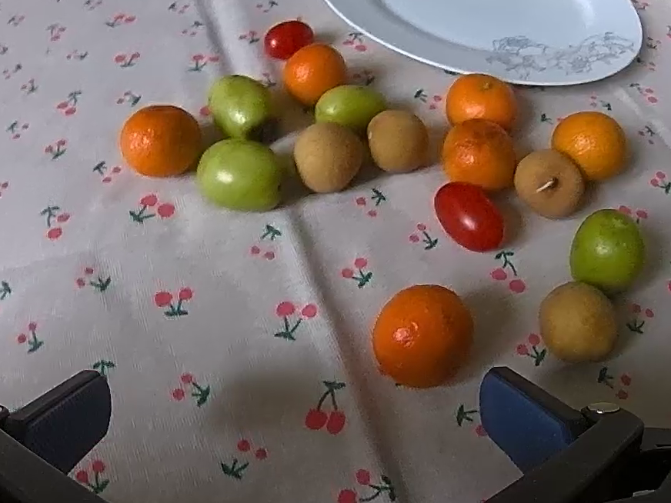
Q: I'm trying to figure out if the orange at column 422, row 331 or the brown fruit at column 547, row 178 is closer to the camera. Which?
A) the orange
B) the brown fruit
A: A)
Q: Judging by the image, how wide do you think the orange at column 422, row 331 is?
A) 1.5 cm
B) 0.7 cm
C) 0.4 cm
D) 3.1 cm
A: D)
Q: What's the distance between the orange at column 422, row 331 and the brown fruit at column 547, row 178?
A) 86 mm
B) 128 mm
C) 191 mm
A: A)
